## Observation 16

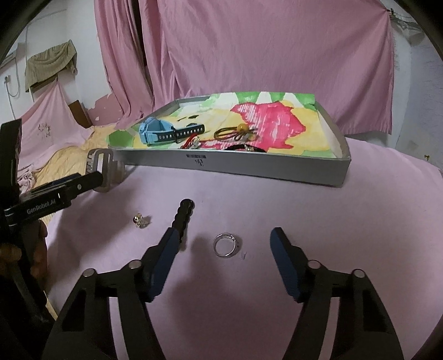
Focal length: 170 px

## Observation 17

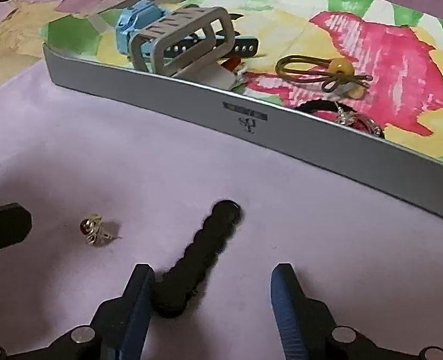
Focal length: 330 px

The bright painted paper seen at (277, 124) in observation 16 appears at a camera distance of 27.6 cm.
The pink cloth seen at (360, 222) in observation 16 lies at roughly 12.3 cm from the camera.
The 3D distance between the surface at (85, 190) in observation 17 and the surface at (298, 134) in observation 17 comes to 11.2 cm.
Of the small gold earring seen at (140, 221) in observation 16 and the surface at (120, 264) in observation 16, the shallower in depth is the surface at (120, 264) in observation 16.
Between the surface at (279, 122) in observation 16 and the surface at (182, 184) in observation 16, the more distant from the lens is the surface at (279, 122) in observation 16.
